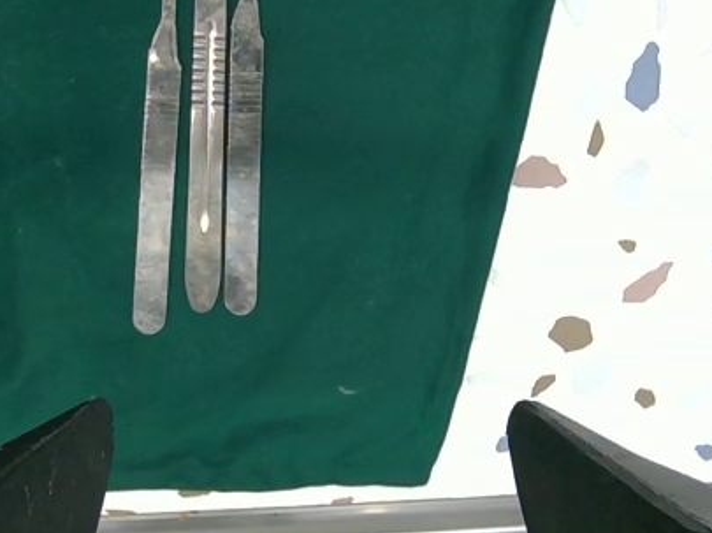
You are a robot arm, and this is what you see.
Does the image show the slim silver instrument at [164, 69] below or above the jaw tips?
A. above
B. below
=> A
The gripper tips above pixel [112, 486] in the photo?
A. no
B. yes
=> B
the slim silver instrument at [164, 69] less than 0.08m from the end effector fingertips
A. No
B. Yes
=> A
